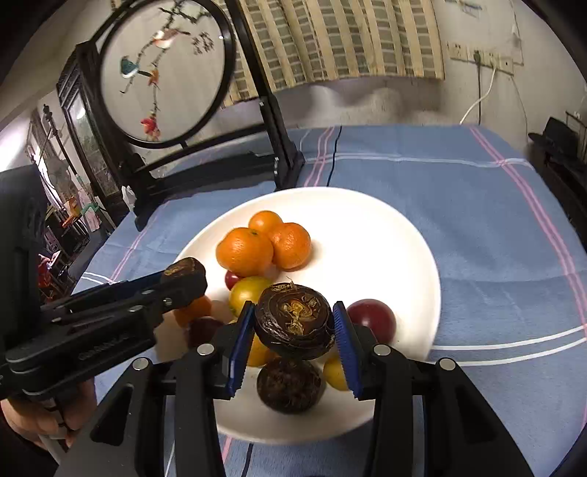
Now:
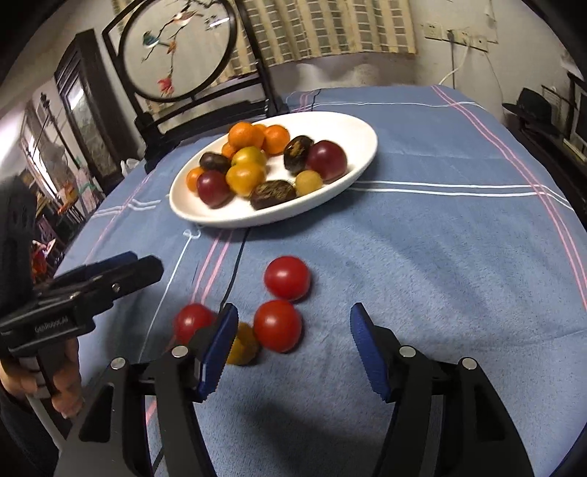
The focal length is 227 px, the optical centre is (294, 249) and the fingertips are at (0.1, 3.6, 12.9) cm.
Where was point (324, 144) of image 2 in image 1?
[367, 310]
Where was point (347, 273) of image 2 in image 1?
out of view
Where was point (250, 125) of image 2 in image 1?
[254, 232]
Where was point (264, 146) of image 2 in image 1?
[275, 260]
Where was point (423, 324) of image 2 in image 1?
out of view
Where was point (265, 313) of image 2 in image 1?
out of view
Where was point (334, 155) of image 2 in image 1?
[379, 323]
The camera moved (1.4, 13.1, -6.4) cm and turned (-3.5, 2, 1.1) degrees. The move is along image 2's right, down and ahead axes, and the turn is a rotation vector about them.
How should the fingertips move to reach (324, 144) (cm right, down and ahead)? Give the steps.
Same point in image 1: (367, 310)
Lens distortion: too large to triangulate
Depth ~ 19.6 cm
Right of the camera ~ 2.8 cm
Down from the camera ~ -9.9 cm
From the fingertips = (right, down, depth) - fingertips = (2.8, -9.9, 19.6) - (0.1, 3.6, 12.9) = (2.7, -13.5, 6.7) cm
Between the fingers? no
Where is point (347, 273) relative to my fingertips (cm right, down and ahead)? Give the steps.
Same point in image 1: out of view, so can't triangulate
Depth ~ 15.4 cm
Right of the camera = (x - centre x) * depth / focal length = (347 - 294) * 15.4 / 227 = 3.6 cm
Down from the camera = (y - centre y) * depth / focal length = (273 - 249) * 15.4 / 227 = 1.6 cm
From the fingertips = (right, down, depth) - fingertips = (3.6, 1.6, 15.4) - (0.1, 3.6, 12.9) = (3.5, -2.0, 2.5) cm
Between the fingers? no
